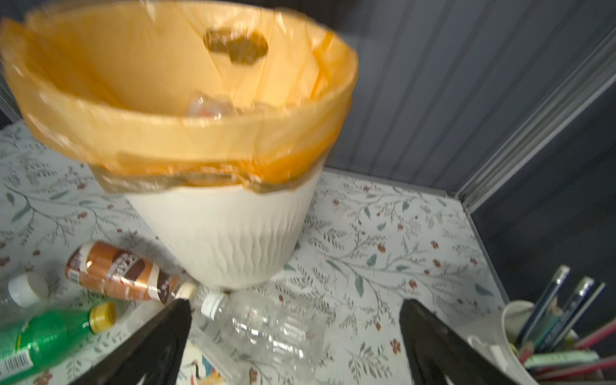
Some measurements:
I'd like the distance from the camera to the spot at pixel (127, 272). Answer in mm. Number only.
278
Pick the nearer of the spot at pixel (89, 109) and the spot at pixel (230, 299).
spot at pixel (89, 109)
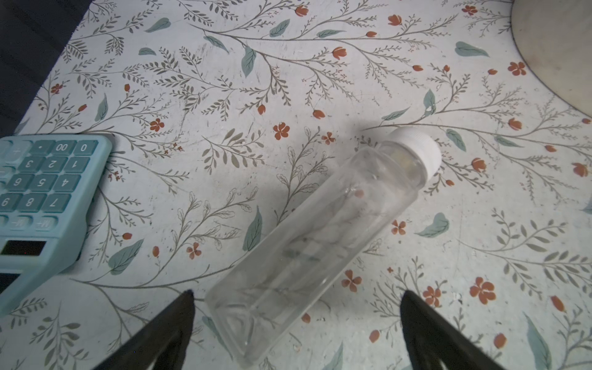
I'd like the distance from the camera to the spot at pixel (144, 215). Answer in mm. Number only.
183
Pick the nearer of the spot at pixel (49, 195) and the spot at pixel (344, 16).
spot at pixel (49, 195)
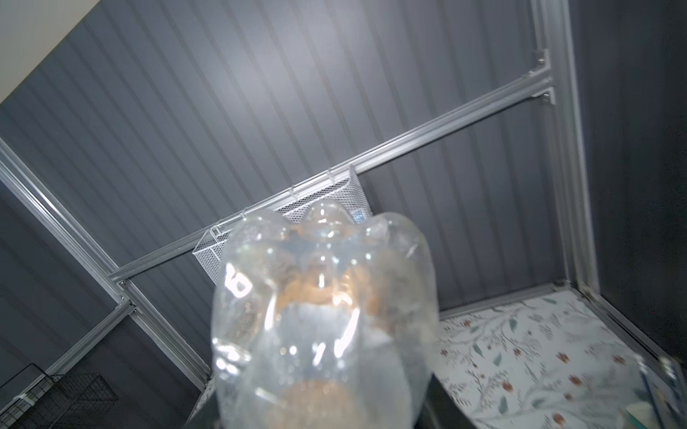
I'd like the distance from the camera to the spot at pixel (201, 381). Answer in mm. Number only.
892
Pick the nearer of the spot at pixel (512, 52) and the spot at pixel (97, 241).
spot at pixel (512, 52)
